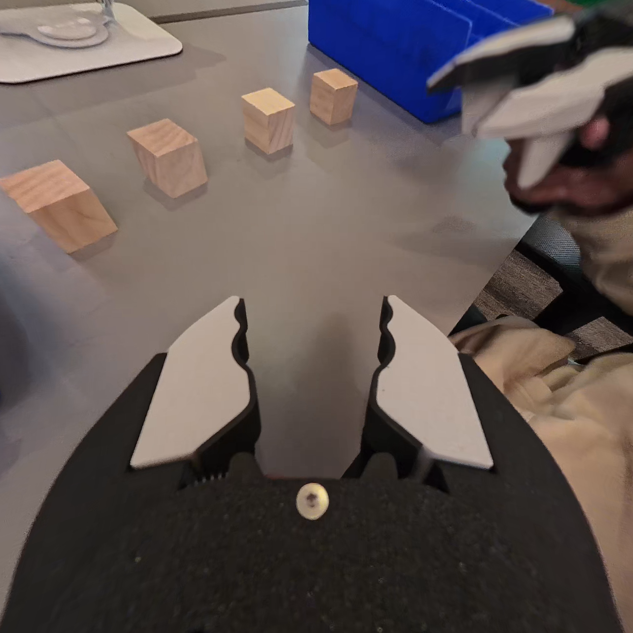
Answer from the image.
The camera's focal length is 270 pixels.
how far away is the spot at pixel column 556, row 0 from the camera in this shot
102.8 cm
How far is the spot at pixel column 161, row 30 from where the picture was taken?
37.4 cm
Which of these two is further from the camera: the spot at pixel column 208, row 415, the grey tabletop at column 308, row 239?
The grey tabletop at column 308, row 239
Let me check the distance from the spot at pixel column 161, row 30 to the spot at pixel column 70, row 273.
41.8 cm
